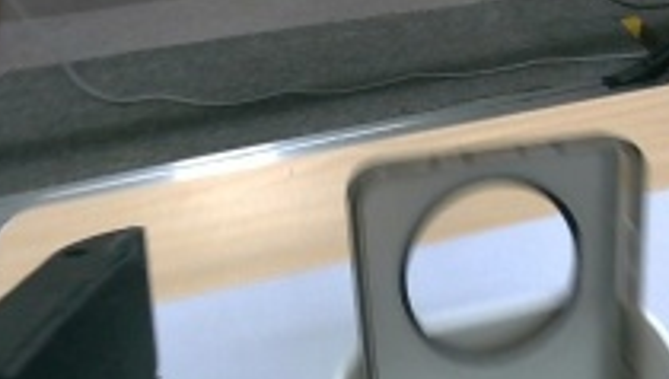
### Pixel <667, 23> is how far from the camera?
From the viewpoint of this photo, pixel <667, 23> is 161.1 cm away.

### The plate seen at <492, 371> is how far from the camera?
From the viewpoint of this photo, the plate seen at <492, 371> is 19.2 cm away.

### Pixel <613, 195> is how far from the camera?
From the viewpoint of this photo, pixel <613, 195> is 18.5 cm away.

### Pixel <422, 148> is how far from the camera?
From the viewpoint of this photo, pixel <422, 148> is 41.4 cm away.

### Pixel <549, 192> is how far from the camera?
From the viewpoint of this photo, pixel <549, 192> is 18.4 cm away.

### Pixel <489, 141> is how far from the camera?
From the viewpoint of this photo, pixel <489, 141> is 41.5 cm away.

